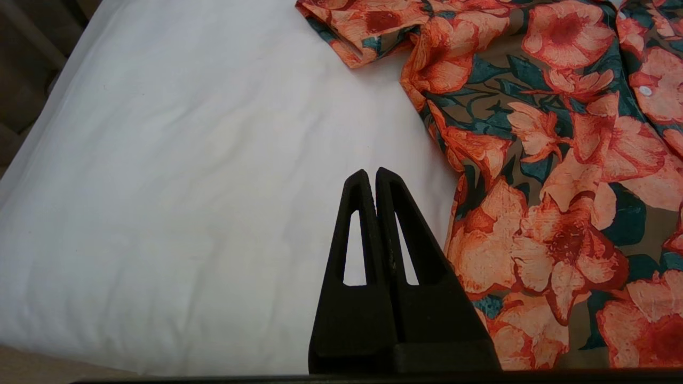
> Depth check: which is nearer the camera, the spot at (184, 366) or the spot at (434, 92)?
spot at (184, 366)
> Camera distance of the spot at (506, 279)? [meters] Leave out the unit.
0.283
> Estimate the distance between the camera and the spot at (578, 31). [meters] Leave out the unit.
0.401
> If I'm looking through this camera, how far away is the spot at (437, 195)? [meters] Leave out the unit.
0.321
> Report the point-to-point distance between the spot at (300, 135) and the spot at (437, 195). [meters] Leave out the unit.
0.148
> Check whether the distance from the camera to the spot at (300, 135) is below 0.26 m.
no
